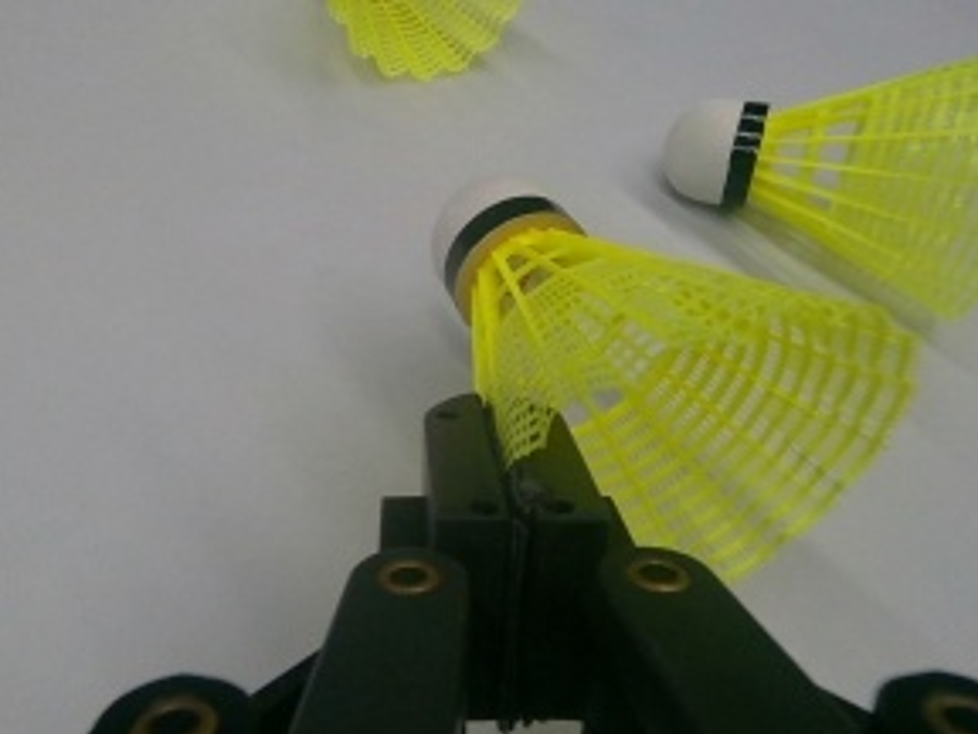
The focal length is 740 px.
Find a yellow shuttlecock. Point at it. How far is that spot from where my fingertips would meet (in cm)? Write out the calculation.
Where the fingertips would meet: at (481, 450), depth ≈ 11.2 cm
Yellow shuttlecock: at (898, 168), depth ≈ 16.6 cm
Forward = object depth - fingertip depth = 16.6 - 11.2 = 5.4 cm
Right of the fingertips ≈ 9.9 cm
Down from the fingertips ≈ -6.1 cm
Straight-line distance = sqrt(forward^2 + right^2 + down^2) = sqrt(5.4^2 + 9.9^2 + (-6.1)^2) = 12.8 cm
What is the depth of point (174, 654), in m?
0.122
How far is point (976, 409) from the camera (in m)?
0.179
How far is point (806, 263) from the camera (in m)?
0.199
